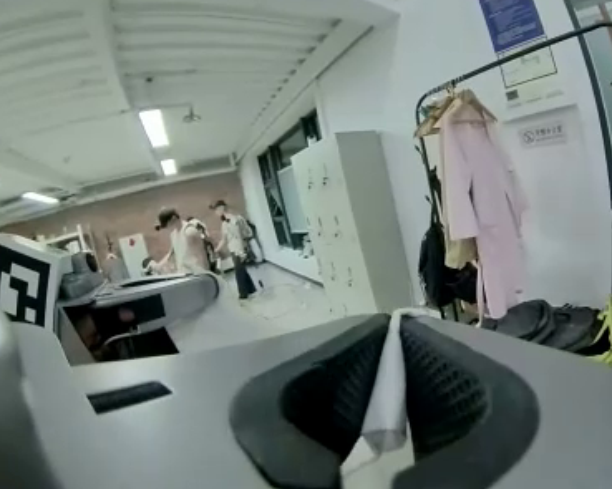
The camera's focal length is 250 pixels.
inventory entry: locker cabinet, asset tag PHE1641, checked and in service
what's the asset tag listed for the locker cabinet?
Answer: the asset tag listed is PHE1641.
What's the spatial distance between the rack at column 480, row 194 and the surface at column 483, row 169?
Answer: 13.2 cm.
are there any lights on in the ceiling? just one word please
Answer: yes
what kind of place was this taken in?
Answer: it looks like an indoor workspace or lab with white walls, lockers and ceiling lights.
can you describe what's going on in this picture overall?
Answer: it's a wide, tilted view of an indoor room, with a gripper in the foreground holding something thin and whitish between its dark, textured fingers. on the right, a pink garment hangs on a black rack next to a pale locker cabinet, with dark bags below. a few people are in the background near some equipment, under bright ceiling lights.
